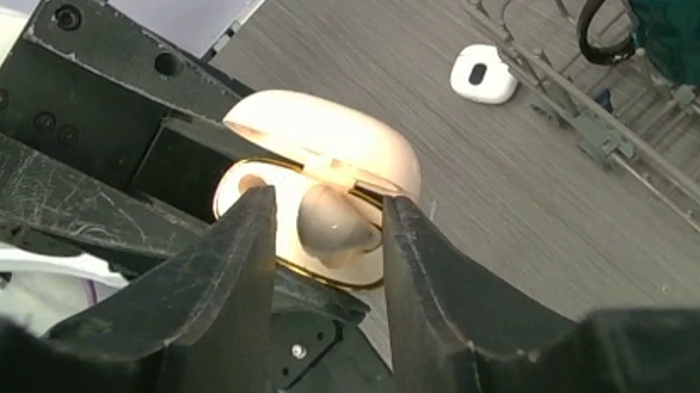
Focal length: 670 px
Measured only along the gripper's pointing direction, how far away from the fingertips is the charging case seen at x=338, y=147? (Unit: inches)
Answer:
0.4 inches.
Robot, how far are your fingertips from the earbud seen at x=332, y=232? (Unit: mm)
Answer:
7 millimetres.
